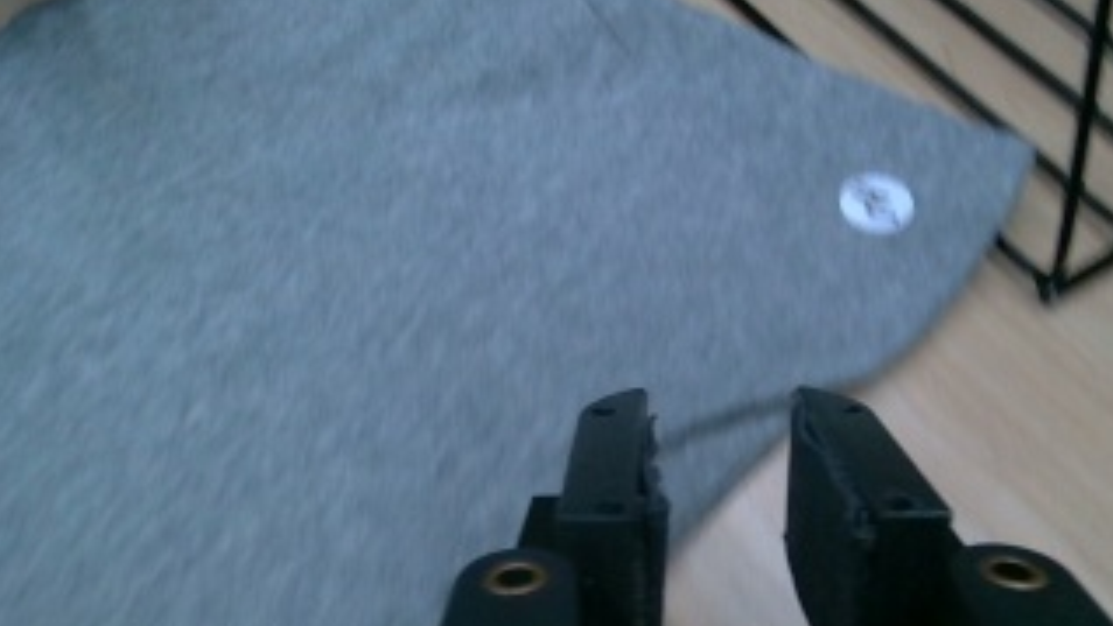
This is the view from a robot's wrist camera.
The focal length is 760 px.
(1) Grasp planning: width of the small round white label?
Solution: 18 mm
(2) Depth to the small round white label, please.
[1] 317 mm [2] 515 mm [3] 195 mm
Solution: [3] 195 mm
